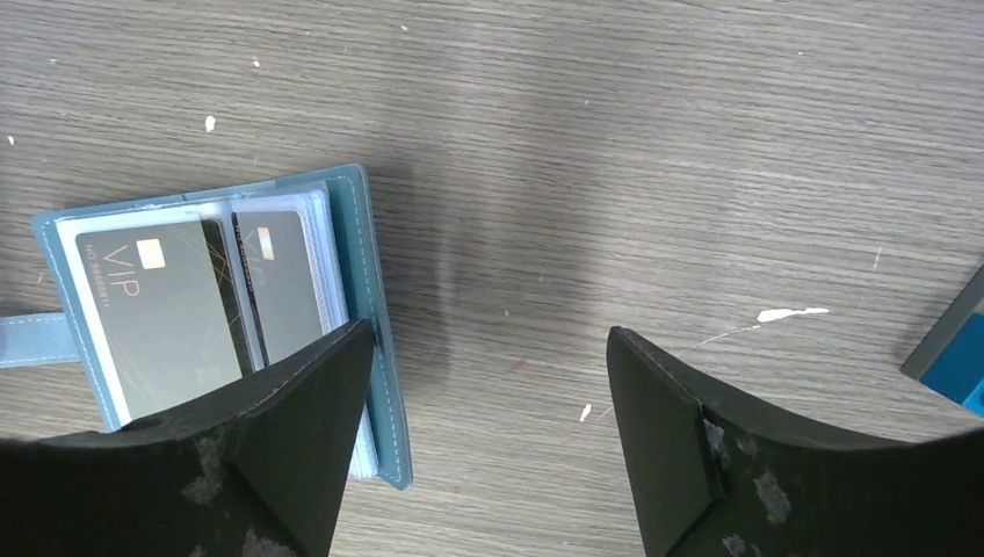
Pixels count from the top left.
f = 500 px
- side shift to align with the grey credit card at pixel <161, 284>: left by 0.107 meters
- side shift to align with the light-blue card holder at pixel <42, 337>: left by 0.186 meters
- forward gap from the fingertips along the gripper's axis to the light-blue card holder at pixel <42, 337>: 0.031 meters
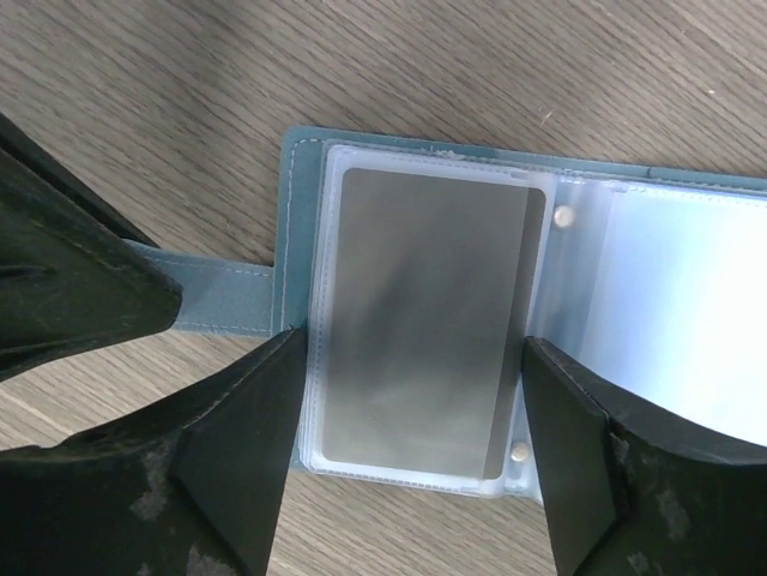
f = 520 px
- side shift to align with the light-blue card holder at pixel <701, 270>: right by 0.080 meters
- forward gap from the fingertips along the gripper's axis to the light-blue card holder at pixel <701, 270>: 0.012 meters
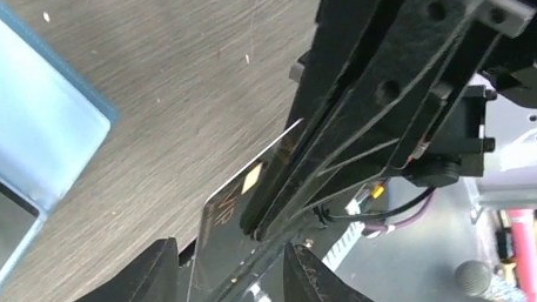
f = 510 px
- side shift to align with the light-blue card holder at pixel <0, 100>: left by 0.131 meters
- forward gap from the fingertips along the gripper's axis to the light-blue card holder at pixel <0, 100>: 0.141 meters
